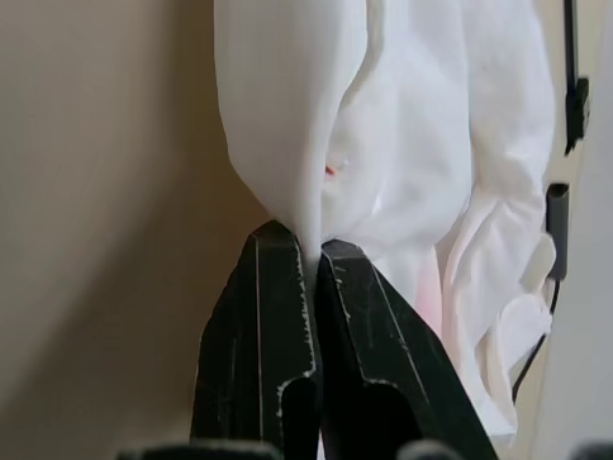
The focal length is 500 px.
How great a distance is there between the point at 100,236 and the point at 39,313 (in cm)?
1.6

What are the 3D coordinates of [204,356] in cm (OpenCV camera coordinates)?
(-1.3, 1.6, 6.2)

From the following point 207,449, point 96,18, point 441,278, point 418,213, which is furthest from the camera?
point 441,278

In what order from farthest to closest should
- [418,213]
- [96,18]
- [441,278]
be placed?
[441,278], [418,213], [96,18]

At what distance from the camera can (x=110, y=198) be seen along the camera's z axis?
0.276 feet

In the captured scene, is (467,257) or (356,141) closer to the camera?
(356,141)

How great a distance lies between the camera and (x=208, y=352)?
0.062 metres

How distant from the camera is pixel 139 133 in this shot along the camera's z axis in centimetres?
8.6

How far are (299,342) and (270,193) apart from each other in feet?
0.099

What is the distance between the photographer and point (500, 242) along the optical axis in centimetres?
21.9

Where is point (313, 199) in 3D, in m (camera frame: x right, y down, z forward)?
(0.001, -0.005, 0.080)

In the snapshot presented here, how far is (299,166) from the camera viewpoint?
3.19 inches

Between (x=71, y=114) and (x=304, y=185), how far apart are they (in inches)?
1.53

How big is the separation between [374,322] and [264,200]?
1.20 inches

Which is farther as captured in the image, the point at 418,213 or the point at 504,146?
the point at 504,146

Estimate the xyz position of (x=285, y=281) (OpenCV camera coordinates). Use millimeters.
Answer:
(-3, 7, 71)

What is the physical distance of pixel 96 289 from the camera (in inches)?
3.36

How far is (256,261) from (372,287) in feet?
0.056

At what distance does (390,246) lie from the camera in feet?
0.379

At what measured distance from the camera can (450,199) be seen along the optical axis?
0.455 feet

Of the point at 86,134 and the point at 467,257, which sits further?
the point at 467,257

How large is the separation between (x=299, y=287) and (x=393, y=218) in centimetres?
4.9

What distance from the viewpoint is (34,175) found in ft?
0.241
